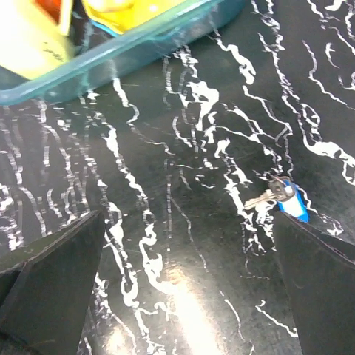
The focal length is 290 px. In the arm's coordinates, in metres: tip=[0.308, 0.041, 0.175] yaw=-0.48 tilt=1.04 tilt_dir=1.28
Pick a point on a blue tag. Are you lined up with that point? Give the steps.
Blue tag: at (286, 198)
Going straight down, the gripper lands at: (238, 219)
Offset right in the image ≈ 0.049 m
Offset up in the image ≈ 0.020 m
Image right, in the arm's axes = (cos(yaw), sin(yaw)) = (cos(-0.48), sin(-0.48)) = (0.887, -0.462)
Image up, in the arm's axes = (-sin(yaw), cos(yaw)) = (0.462, 0.887)
Move = offset right · image right + offset up · image up = 0.049 · (0.887, -0.462) + 0.020 · (0.462, 0.887) = (0.053, -0.005) m
New position = tip + move = (0.308, 0.041) + (0.053, -0.005) = (0.361, 0.036) m
Length of the move = √(0.053² + (-0.005)²) = 0.053 m
Lined up (within 0.02 m)? 0.053 ≥ 0.02, so no
